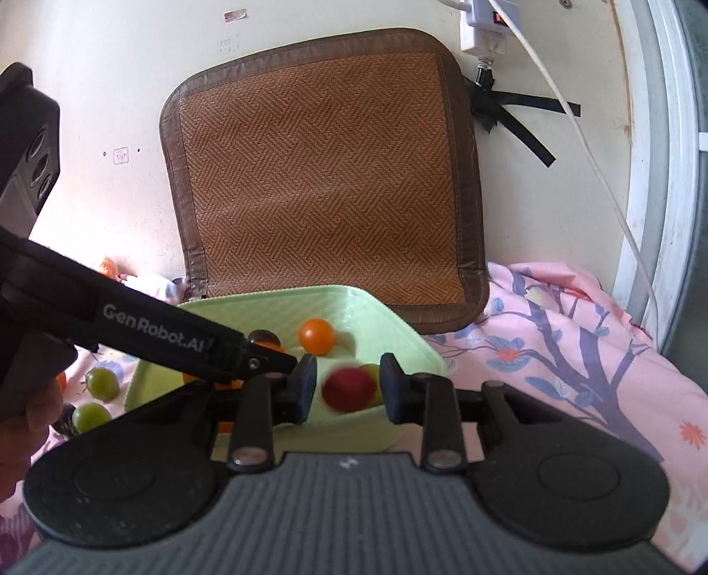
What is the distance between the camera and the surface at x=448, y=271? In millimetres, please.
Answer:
Roughly 375 mm from the viewpoint.
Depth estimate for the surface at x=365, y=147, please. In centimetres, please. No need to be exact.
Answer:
It's roughly 34 cm from the lens.
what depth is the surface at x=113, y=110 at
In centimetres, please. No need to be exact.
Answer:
I'd say 35 cm.
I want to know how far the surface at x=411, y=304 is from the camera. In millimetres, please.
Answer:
It's roughly 356 mm from the lens.
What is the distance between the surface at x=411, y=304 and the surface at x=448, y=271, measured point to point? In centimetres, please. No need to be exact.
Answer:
Roughly 6 cm.
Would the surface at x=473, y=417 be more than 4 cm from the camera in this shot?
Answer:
Yes
